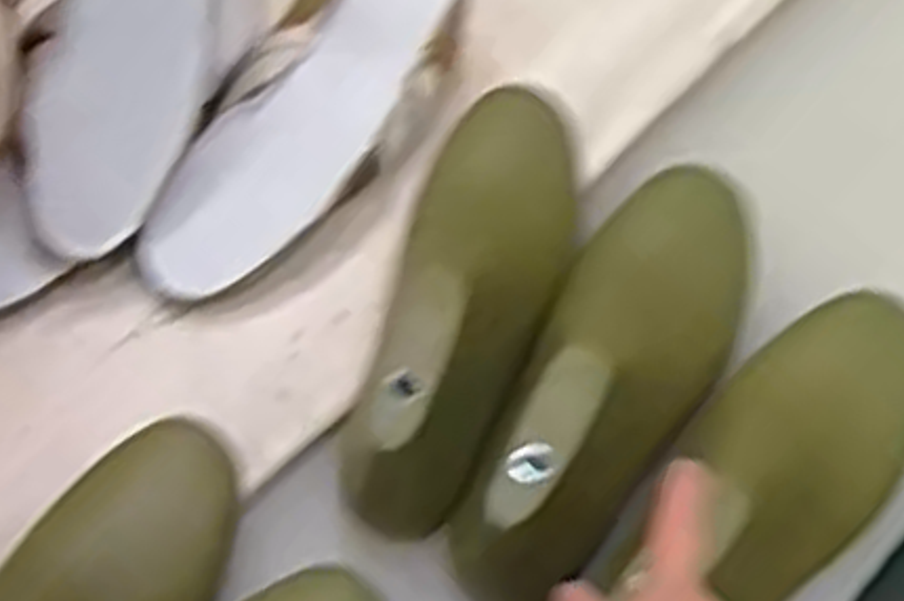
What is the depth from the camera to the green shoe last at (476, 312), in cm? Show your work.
Edge pixels: (551, 98), (364, 523)
Real size parallel to the image plane ≈ 22.4 cm
Size in the image = sqrt((551 - 364)^2 + (523 - 98)^2) = 464 px
Focal length ≈ 1390 px
Distance from the camera = focal length * real size / size in the image = 1390 * 22.4 / 464 = 67.1 cm
